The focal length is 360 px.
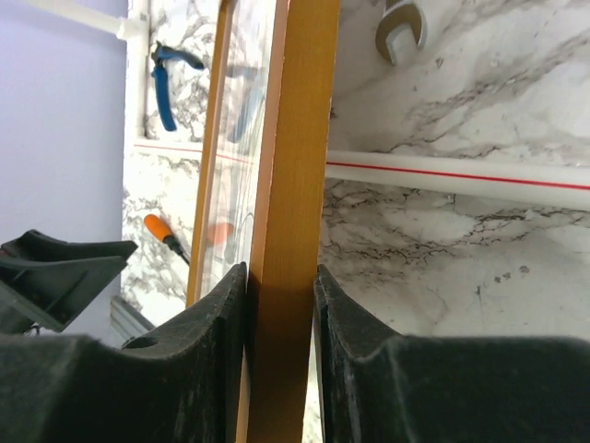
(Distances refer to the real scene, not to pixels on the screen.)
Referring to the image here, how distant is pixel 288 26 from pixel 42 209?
753mm

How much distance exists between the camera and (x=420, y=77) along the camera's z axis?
290 millimetres

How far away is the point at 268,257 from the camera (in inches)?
4.88

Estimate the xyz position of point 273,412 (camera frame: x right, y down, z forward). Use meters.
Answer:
(-0.008, 0.063, 0.121)

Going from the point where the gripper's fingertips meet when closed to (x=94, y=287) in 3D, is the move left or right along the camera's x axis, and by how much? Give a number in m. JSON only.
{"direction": "left", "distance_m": 0.196}

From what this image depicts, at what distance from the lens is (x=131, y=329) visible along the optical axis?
0.746 metres

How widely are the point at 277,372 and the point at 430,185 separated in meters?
0.193

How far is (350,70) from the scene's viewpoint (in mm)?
337

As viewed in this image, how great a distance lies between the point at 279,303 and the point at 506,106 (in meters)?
0.224

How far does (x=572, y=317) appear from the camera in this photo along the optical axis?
0.747 ft

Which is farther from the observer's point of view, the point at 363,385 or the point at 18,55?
the point at 18,55

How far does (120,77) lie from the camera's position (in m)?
0.747

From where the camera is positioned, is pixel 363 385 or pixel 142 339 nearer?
pixel 363 385

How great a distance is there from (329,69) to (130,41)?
621mm

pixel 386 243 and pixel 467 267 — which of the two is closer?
pixel 467 267

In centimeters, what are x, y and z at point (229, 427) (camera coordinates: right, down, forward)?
(-1.7, 5.0, 8.8)

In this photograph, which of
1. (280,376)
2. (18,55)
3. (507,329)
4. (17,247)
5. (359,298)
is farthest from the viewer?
(18,55)

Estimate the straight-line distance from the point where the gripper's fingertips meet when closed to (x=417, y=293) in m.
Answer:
0.190

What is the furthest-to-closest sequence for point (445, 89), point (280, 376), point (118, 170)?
point (118, 170)
point (445, 89)
point (280, 376)

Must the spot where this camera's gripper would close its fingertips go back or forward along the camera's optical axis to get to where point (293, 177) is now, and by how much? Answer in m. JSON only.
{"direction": "back", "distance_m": 0.020}

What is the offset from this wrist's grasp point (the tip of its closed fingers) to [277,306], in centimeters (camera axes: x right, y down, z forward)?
(-0.1, 0.9, -2.5)

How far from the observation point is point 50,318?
0.334 metres

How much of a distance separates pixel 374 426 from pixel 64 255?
1.516 feet

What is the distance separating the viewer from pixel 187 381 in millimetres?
56

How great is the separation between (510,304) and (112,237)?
2.565 ft

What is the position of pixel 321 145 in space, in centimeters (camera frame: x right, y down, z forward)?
(0.8, -2.9, 13.2)

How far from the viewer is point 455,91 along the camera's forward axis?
0.272m
